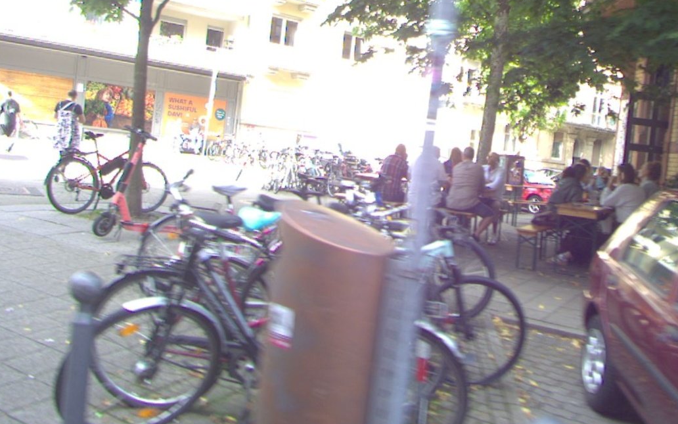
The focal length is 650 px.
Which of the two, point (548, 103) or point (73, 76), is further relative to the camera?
point (73, 76)

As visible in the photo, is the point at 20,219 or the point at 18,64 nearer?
the point at 20,219

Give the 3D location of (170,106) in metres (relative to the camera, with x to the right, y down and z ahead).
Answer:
(-7.20, -4.40, 28.47)

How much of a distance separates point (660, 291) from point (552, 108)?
25.8 ft

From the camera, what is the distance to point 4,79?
83.1 ft

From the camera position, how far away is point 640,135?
11662 millimetres

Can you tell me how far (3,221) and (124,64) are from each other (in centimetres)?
2094

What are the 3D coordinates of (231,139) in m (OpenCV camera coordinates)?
(-4.33, -2.90, 26.85)

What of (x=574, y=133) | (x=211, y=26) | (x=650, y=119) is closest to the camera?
(x=650, y=119)

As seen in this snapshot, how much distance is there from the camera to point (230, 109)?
97.9 ft

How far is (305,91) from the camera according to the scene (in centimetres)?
3166

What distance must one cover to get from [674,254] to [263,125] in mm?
27994

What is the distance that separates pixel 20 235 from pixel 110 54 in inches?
790

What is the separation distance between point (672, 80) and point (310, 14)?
77.4 feet

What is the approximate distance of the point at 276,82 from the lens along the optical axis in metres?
30.8

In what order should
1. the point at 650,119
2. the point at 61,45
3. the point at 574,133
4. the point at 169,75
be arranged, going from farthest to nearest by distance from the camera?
1. the point at 574,133
2. the point at 169,75
3. the point at 61,45
4. the point at 650,119

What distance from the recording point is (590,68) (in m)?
5.21

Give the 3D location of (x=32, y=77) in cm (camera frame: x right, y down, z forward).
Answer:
(-1168, -504, 2575)

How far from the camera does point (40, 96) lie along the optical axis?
26.0 m

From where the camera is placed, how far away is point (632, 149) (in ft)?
36.1

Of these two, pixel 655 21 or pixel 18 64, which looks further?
pixel 18 64

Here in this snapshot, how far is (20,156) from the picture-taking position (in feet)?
60.5

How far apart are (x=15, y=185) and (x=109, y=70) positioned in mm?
16948
